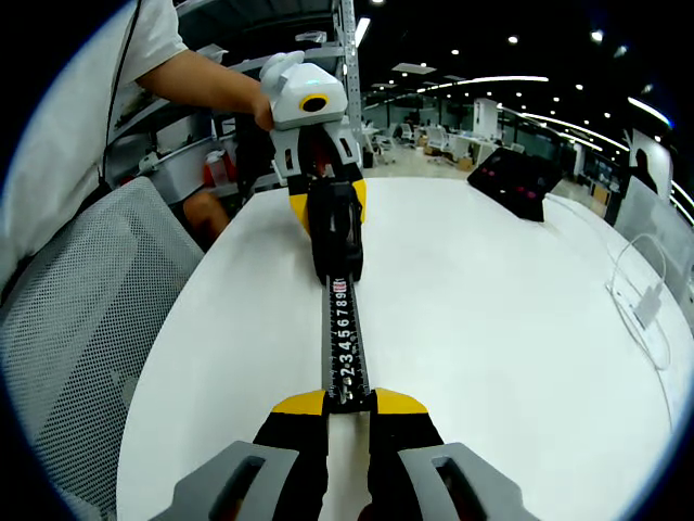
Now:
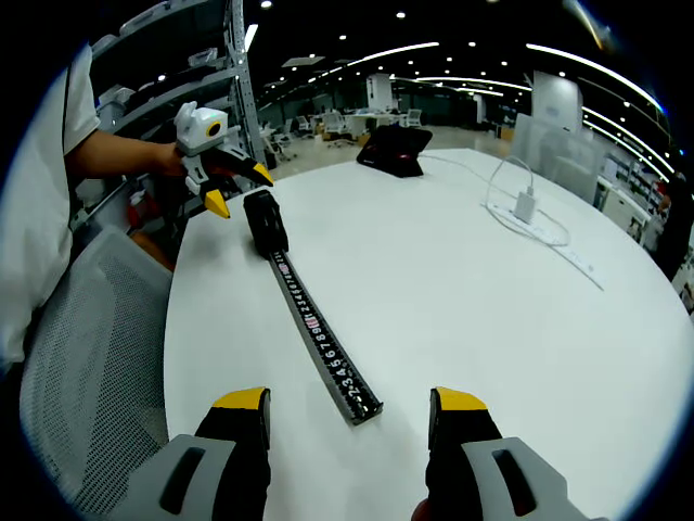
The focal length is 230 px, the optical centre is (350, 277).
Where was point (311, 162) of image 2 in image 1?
[409, 171]
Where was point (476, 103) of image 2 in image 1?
[576, 153]
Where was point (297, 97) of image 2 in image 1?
[404, 104]
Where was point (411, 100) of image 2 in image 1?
[515, 134]
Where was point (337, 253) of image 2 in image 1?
[433, 315]
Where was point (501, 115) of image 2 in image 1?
[597, 172]
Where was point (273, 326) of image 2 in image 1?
hidden
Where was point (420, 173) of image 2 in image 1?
[541, 219]
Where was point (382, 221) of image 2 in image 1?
[501, 278]
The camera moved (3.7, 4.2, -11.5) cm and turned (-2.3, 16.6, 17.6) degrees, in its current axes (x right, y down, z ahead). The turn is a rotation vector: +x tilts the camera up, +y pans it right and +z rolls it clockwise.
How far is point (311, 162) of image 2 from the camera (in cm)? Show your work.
Same point in image 1: (409, 171)
Lens distortion: too large to triangulate
Depth ≈ 312.3 cm
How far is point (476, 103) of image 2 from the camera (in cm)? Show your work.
Same point in image 1: (576, 153)
Lens distortion: too large to triangulate
Depth ≈ 380.5 cm
